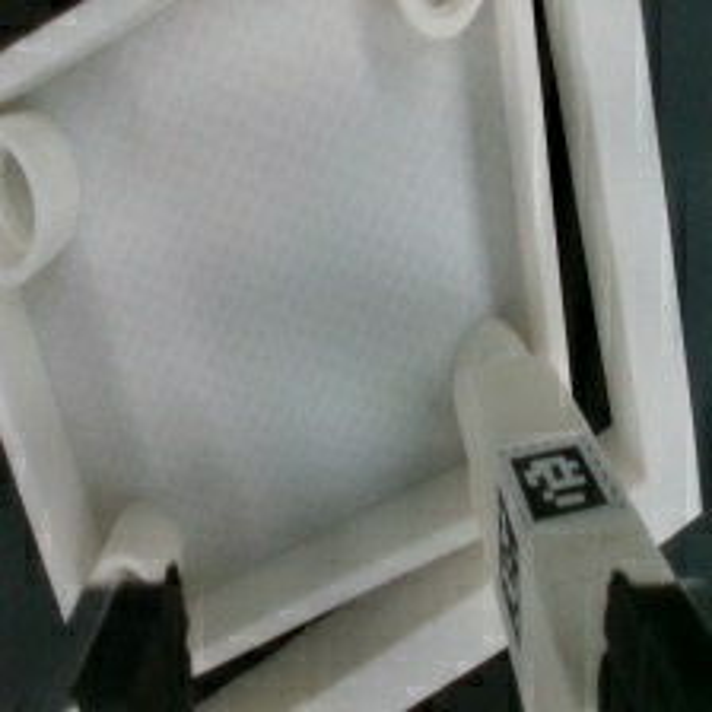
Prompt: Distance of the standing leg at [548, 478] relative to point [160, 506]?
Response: 6.7 inches.

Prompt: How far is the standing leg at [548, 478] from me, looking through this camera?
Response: 5.8 inches.

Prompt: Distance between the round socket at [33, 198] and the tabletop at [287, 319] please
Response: 3.7 inches.

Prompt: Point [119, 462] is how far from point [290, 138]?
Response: 4.5 inches.

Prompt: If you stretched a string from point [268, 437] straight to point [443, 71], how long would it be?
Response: 4.6 inches.

